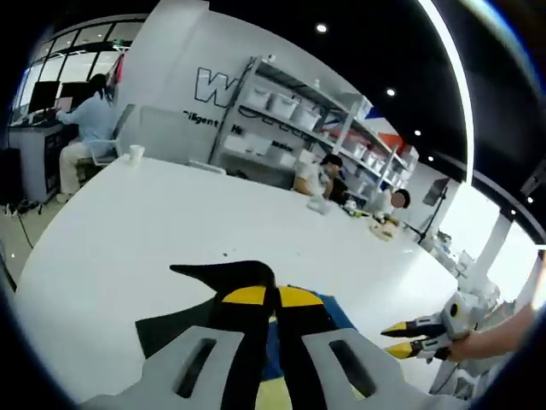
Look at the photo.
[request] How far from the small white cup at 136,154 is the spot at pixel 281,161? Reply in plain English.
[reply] The distance of the spot at pixel 281,161 from the small white cup at 136,154 is about 1.913 metres.
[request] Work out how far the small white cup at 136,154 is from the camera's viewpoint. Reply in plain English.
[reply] The scene depth at the small white cup at 136,154 is 0.544 metres.
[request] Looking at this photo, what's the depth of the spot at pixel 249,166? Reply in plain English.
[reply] The spot at pixel 249,166 has a depth from the camera of 2.580 metres.
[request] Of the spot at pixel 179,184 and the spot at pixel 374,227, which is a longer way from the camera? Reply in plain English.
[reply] Between the spot at pixel 179,184 and the spot at pixel 374,227, the more distant from the lens is the spot at pixel 374,227.
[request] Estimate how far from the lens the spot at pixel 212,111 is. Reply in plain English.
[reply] Judging by eye, the spot at pixel 212,111 is 2.091 metres from the camera.
